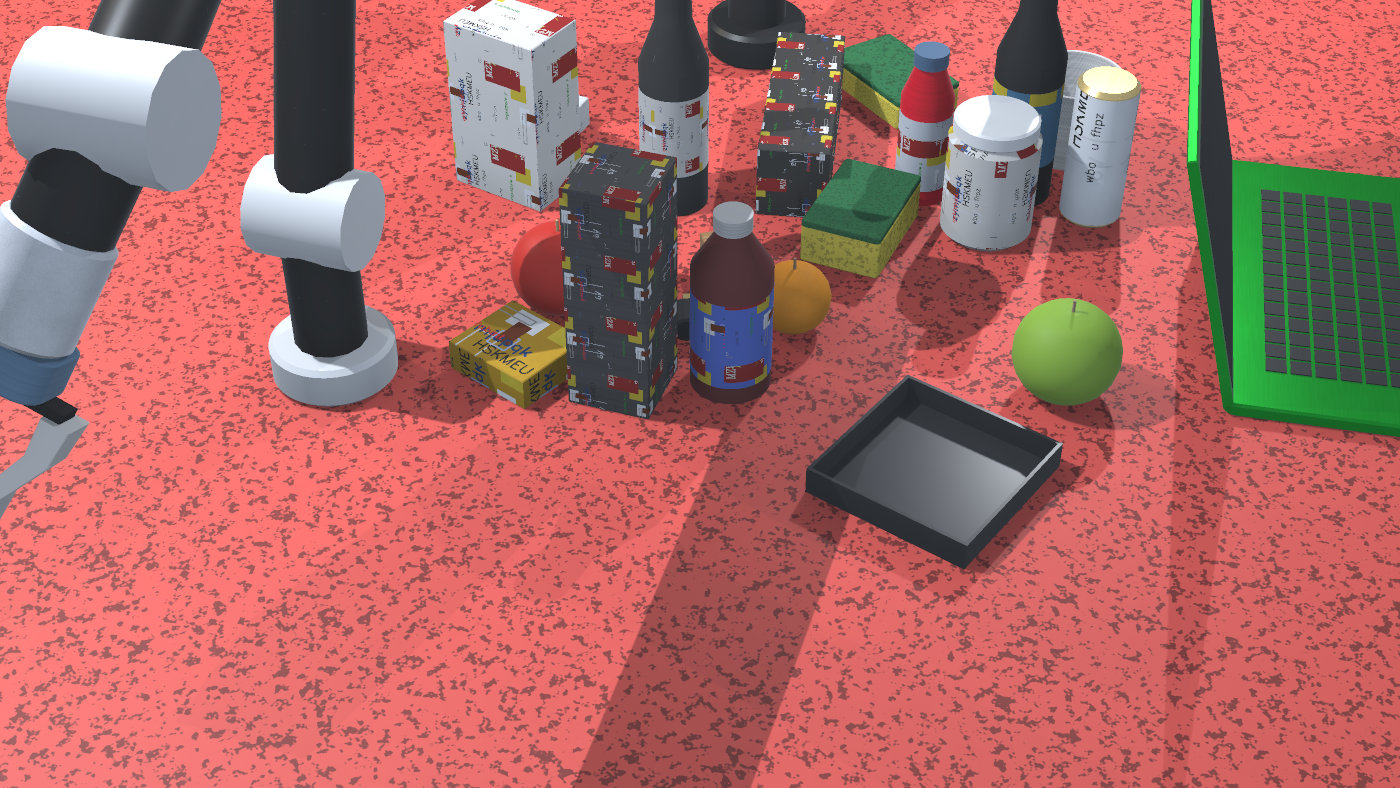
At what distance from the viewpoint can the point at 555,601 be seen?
4.420 ft

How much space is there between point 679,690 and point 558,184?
23.42 inches

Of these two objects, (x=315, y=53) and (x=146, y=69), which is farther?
(x=315, y=53)

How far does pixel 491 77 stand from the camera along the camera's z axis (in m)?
1.661

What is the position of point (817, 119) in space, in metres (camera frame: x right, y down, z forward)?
(0.103, -0.240, 1.714)

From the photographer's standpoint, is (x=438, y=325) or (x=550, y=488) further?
(x=438, y=325)

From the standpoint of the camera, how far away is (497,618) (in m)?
1.334

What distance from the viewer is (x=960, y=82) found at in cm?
189.7

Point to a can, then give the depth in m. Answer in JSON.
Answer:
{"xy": [1099, 146], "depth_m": 1.648}

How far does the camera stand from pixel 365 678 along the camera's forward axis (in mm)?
1291

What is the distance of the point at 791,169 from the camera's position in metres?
1.684

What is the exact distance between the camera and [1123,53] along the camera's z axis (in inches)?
76.49

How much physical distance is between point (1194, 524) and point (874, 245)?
14.56 inches

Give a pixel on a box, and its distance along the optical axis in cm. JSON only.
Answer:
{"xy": [799, 123], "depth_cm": 170.8}

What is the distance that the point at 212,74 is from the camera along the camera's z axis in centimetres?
102.7

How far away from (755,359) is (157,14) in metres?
0.595

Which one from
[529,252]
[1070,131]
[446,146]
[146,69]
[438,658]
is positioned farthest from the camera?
[446,146]

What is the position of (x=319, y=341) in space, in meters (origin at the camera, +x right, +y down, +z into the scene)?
(-0.290, -0.040, 1.491)

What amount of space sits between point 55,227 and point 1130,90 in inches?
36.95
